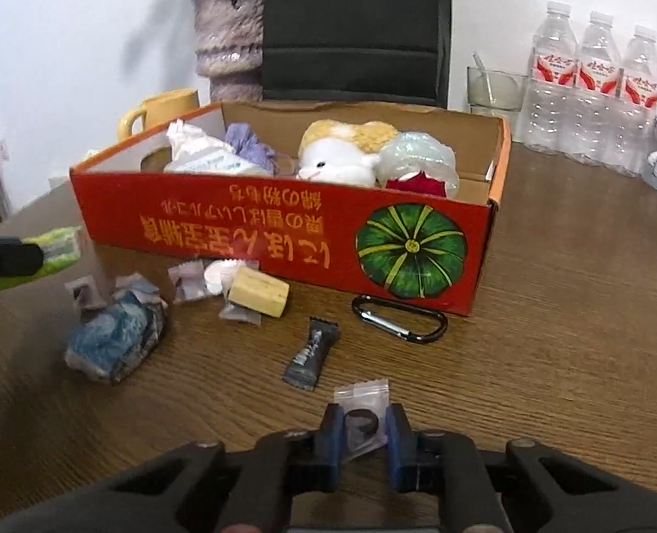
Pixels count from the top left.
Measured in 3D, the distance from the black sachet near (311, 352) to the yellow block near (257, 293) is 50 millimeters.
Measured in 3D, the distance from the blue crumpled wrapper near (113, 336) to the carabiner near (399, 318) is 161 millimeters.
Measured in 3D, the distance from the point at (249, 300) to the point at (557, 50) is 512 millimeters.
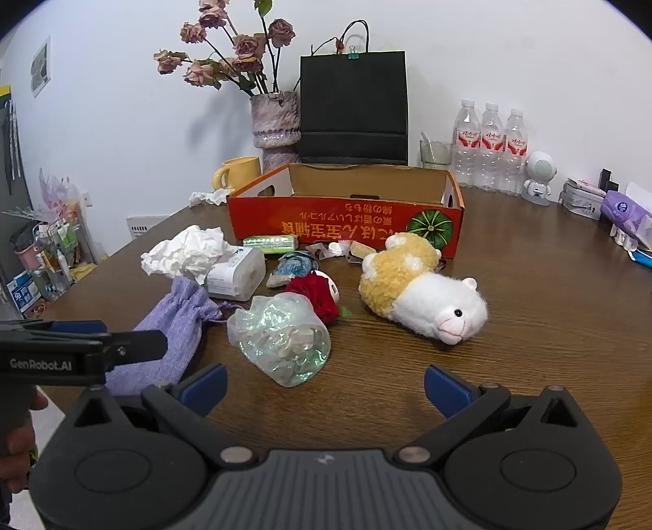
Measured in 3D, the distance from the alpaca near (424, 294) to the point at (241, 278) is 181 millimeters.
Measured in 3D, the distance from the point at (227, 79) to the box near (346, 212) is 556 millimeters.
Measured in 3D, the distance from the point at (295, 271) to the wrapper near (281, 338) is 134 millimeters.
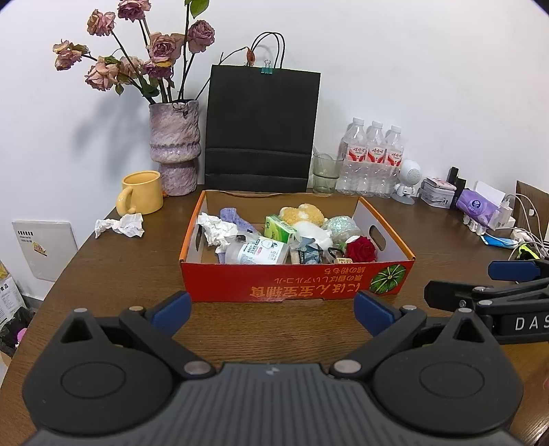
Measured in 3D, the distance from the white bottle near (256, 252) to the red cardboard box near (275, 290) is 66 millimeters.
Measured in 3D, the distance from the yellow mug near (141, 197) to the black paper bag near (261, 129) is 315 millimeters.
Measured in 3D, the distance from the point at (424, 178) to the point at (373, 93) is 356 millimeters.
